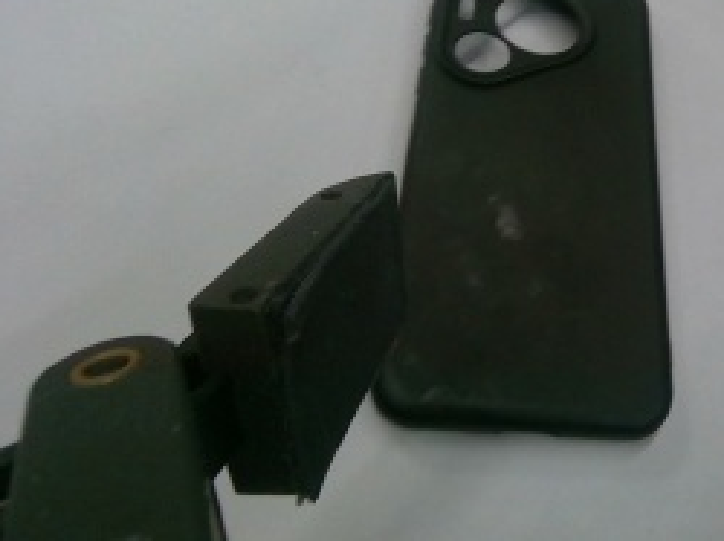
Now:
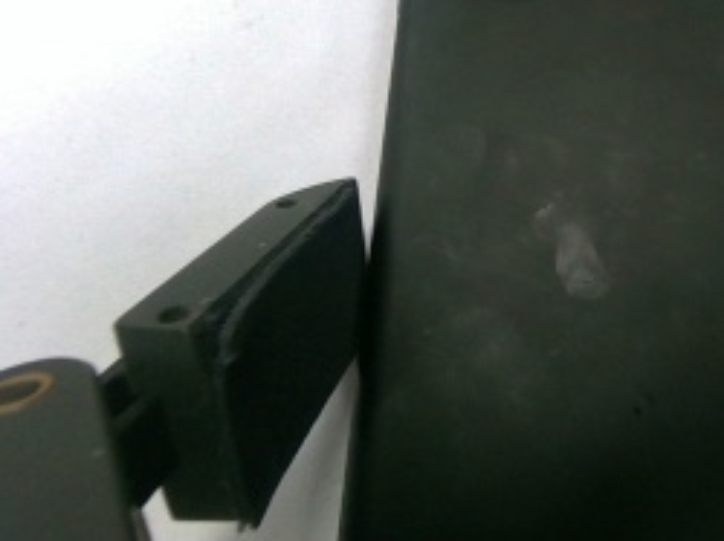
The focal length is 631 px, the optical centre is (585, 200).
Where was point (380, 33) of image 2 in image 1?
[400, 101]
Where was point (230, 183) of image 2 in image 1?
[308, 169]
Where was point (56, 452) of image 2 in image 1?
on the gripper
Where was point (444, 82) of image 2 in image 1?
[443, 129]
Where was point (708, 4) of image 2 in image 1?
[582, 110]
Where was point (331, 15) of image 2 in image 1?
[372, 87]
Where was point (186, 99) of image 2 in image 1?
[282, 120]
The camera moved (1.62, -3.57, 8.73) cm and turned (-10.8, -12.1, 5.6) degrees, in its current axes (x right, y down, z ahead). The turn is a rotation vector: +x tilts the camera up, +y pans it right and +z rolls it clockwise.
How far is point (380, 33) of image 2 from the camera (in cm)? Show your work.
Match in image 1: (400, 101)
Lens distortion: small
Without the rotation = (400, 101) rotated by (10.8, 12.1, -5.6) degrees = (519, -7)
Disparity in x = 519 - 380 = 139 px
Pixels from centre = 519 - 585 = -66 px
Depth = (focal length * move right - pixels from centre * move ahead) / disparity = (631 * 1.62 - (-66) * 8.73) / 139 = (1022.22 - (-576.18)) / 139 = 1598.4 / 139 = 11.5 cm
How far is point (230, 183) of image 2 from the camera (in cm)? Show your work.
Match in image 1: (308, 169)
Lens distortion: small
Without the rotation = (308, 169) rotated by (10.8, 12.1, -5.6) degrees = (444, 73)
Disparity in x = 444 - 230 = 214 px
Pixels from centre = 444 - 585 = -141 px
Depth = (focal length * move right - pixels from centre * move ahead) / disparity = (631 * 1.62 - (-141) * 8.73) / 214 = (1022.22 - (-1230.93)) / 214 = 2253.15 / 214 = 10.5 cm
